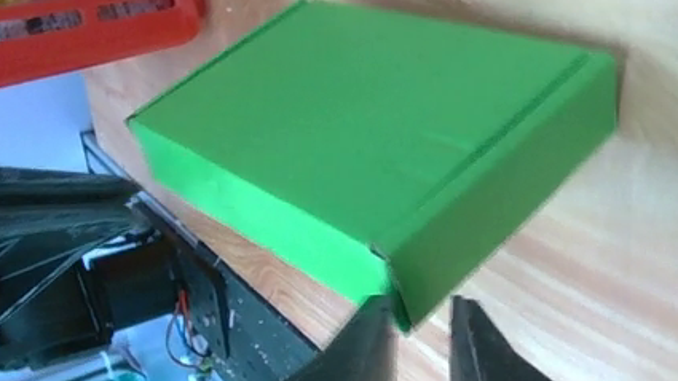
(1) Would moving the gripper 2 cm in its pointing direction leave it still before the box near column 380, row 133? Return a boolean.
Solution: True
